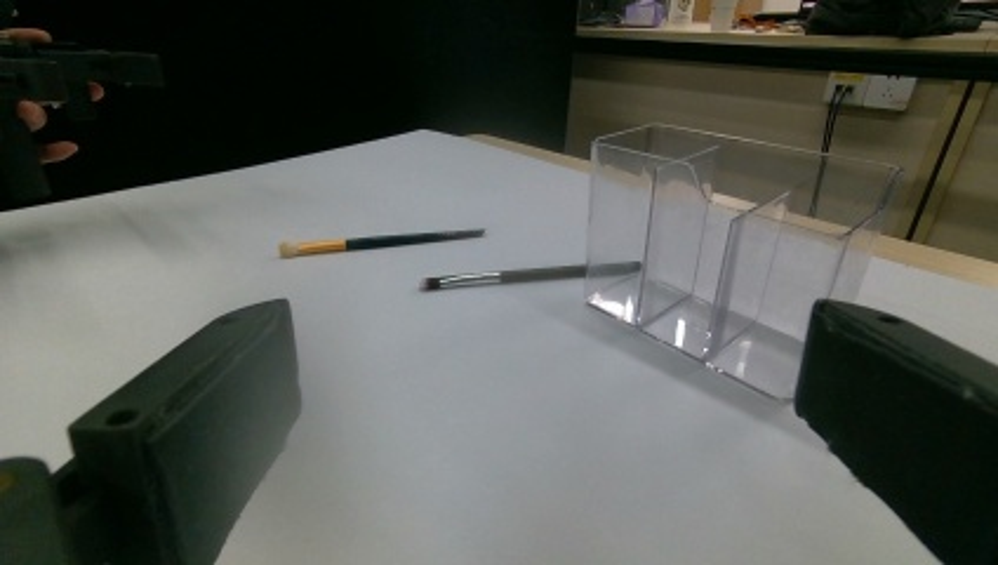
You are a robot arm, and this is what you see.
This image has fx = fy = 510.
| the organizer width across | 128 mm |
| depth of the organizer | 212 mm |
